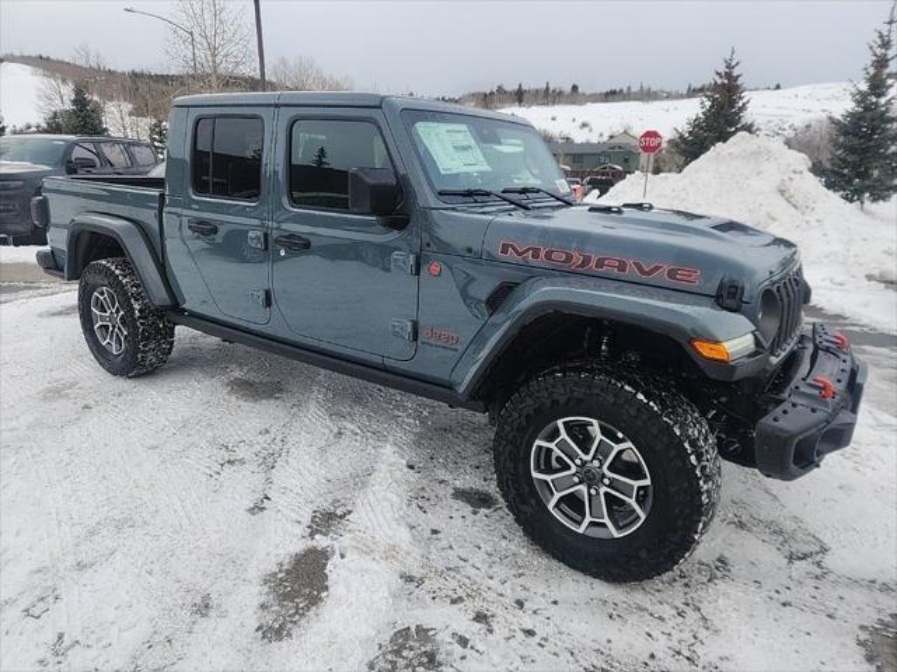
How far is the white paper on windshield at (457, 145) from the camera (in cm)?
302.5
